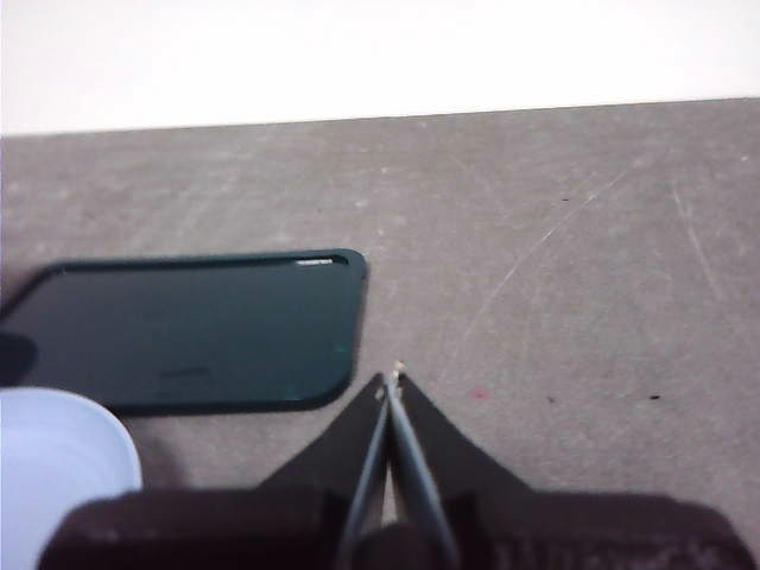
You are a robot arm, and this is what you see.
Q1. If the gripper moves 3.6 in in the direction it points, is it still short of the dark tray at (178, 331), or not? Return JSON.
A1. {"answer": true}

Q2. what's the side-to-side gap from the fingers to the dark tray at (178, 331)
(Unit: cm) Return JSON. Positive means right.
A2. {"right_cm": -13.6}

